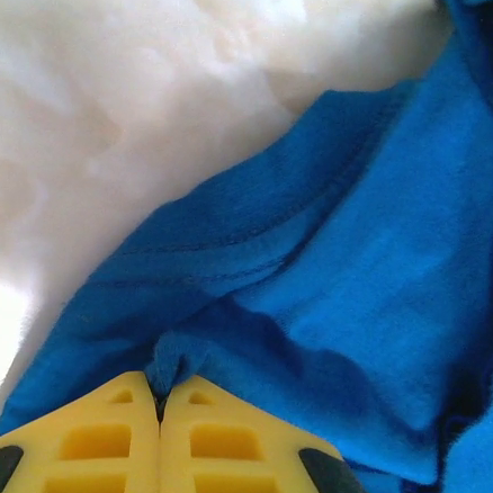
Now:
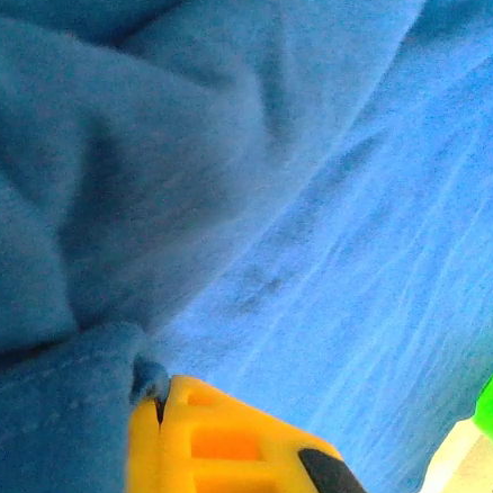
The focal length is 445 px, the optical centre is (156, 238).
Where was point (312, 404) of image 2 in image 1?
out of view
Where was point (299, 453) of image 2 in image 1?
on the gripper
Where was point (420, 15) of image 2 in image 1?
out of view
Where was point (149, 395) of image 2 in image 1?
on the gripper
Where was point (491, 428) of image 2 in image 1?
out of view
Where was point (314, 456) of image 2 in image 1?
on the gripper
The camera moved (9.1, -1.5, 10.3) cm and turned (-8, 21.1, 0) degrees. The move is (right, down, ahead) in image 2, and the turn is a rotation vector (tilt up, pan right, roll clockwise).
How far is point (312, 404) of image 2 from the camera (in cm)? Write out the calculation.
Same point in image 1: out of view, so can't triangulate
Depth by eye: about 20.2 cm
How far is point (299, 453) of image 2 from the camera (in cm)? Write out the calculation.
Same point in image 1: it moves with the camera, so can't triangulate
Depth by eye: about 6.3 cm
